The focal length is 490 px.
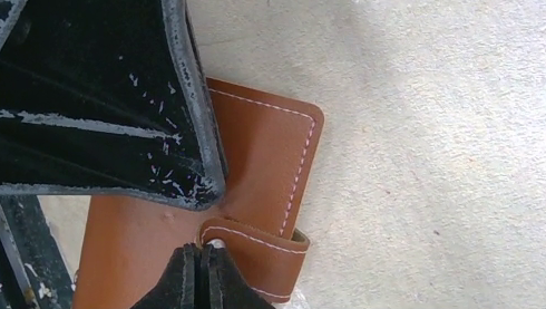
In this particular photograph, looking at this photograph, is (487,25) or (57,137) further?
(487,25)

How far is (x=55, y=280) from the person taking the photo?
0.201 meters

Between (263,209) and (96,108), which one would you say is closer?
(96,108)

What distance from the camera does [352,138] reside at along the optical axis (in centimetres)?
16.7

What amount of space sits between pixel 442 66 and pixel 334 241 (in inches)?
2.65

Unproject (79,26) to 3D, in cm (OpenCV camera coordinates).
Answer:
(-3.6, -2.4, 8.7)

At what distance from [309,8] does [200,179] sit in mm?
72

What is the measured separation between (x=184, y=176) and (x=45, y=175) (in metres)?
0.037

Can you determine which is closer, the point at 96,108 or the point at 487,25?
the point at 96,108

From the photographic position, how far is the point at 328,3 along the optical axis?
16.3 cm

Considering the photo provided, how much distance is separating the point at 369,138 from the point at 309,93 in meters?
0.025

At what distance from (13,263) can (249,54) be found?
14.2cm

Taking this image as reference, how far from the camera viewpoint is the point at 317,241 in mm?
174

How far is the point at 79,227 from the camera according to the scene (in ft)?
0.634

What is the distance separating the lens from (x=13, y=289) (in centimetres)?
20.5

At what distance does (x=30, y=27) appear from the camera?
0.084 metres

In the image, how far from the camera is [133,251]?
0.179 metres

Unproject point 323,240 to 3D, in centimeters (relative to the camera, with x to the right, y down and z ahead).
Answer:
(1.7, 3.0, 17.3)

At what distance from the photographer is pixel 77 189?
114 mm

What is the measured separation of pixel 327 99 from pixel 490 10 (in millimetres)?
55

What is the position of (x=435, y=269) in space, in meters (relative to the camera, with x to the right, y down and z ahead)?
(0.053, 0.038, 0.167)
